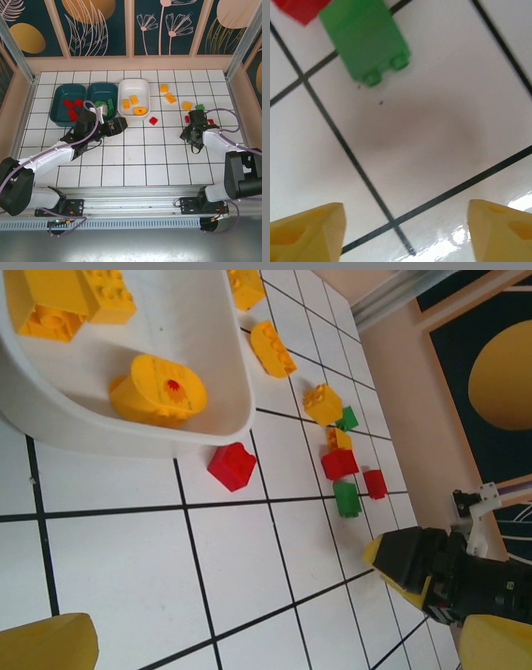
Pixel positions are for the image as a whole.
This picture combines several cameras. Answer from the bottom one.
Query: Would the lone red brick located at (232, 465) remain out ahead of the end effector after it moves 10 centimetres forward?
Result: Yes
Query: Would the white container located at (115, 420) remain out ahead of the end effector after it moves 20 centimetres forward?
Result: No
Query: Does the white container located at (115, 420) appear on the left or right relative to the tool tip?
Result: Left
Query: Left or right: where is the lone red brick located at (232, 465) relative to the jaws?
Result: Left
